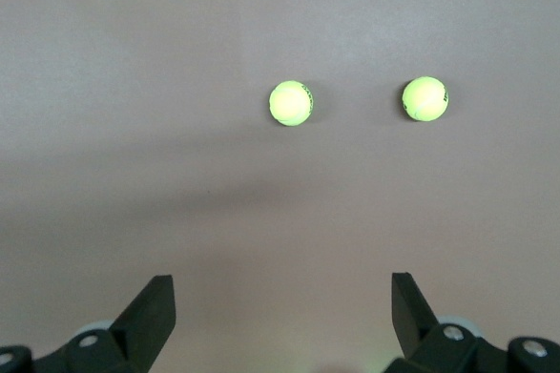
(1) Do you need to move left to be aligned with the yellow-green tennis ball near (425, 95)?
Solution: Nope.
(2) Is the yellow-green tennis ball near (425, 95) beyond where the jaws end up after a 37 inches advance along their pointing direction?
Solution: Nope.
